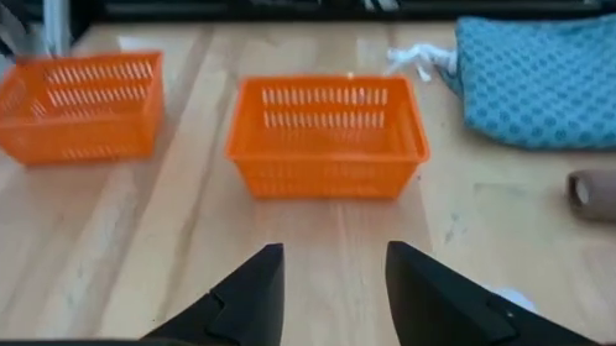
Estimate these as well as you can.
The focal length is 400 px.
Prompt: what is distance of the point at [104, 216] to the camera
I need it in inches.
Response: 12.8 in

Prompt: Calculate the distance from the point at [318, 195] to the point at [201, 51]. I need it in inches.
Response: 11.7 in

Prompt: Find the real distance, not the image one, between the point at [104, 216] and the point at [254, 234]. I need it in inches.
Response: 5.0 in

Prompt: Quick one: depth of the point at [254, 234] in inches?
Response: 12.3 in

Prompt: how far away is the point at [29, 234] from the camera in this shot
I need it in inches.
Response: 12.3 in

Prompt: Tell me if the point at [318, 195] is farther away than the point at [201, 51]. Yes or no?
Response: No

